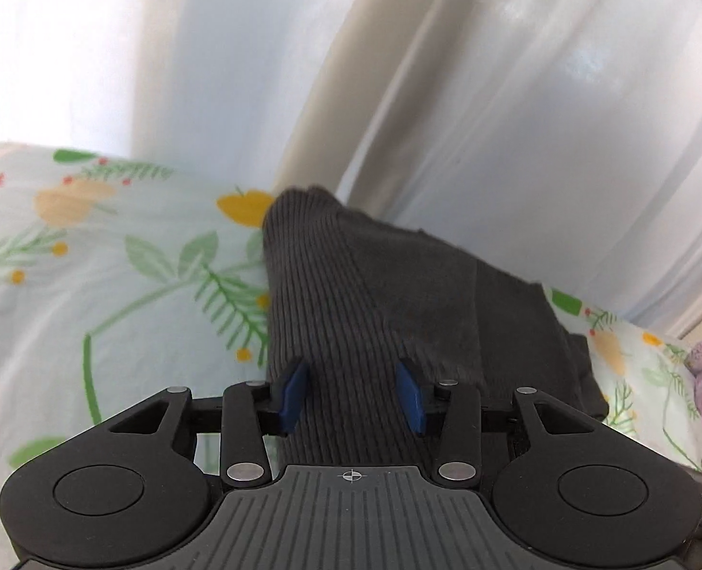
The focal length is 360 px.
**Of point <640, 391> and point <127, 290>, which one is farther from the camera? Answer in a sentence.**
In terms of distance to the camera, between point <127, 290> and point <640, 391> the larger belongs to point <640, 391>.

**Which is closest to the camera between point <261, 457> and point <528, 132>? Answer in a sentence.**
Measured from the camera, the closer of point <261, 457> and point <528, 132> is point <261, 457>.

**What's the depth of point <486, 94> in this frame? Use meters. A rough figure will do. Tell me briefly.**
Along the camera's viewing axis, point <486, 94> is 0.30 m out.

